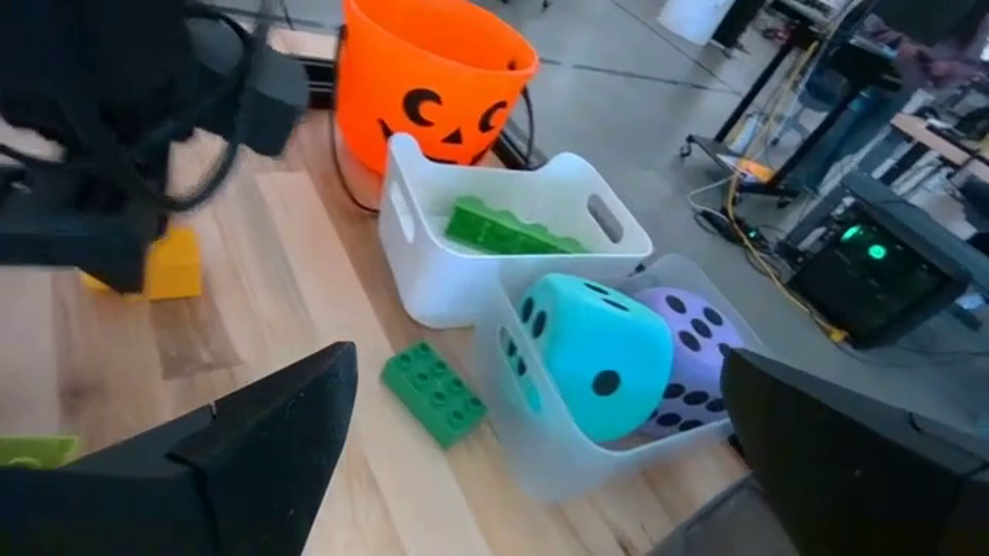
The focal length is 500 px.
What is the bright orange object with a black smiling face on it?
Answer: It is a jack-o'-lantern bucket.
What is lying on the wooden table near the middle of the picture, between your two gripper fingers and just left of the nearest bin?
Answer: A green toy brick with studs
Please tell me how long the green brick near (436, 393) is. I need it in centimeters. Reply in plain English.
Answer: Somewhere around 6.6 cm.
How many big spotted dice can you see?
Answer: There are two big dice.
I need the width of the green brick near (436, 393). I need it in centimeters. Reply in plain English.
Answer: I'd say 3.6 cm.
